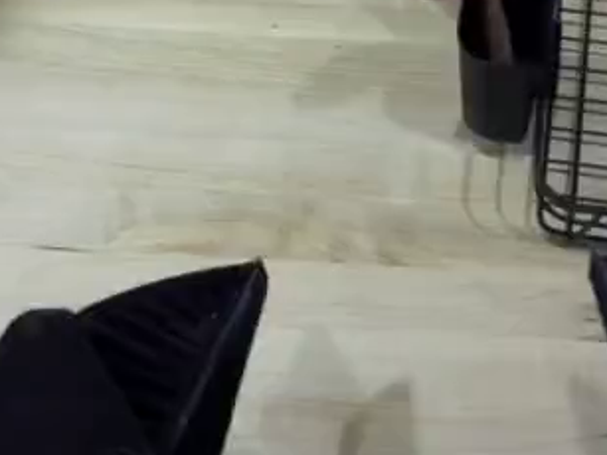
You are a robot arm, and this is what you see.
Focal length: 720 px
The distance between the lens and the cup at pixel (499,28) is 42 cm.
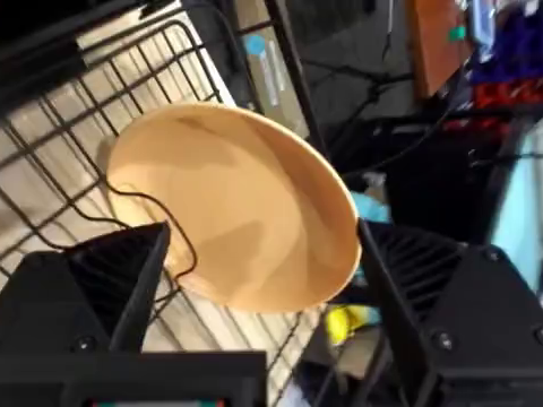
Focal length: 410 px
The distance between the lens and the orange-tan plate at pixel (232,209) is 28 cm.
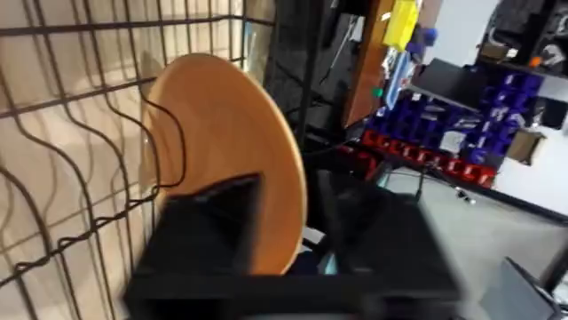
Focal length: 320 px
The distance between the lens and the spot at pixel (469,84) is 228 cm.
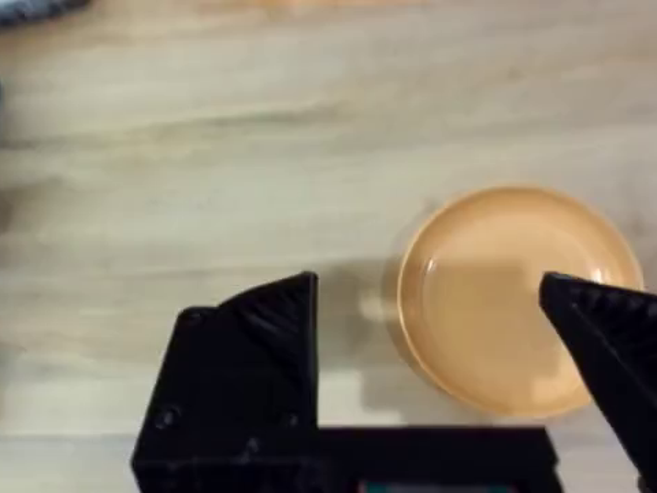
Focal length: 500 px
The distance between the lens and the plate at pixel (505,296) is 40 cm.
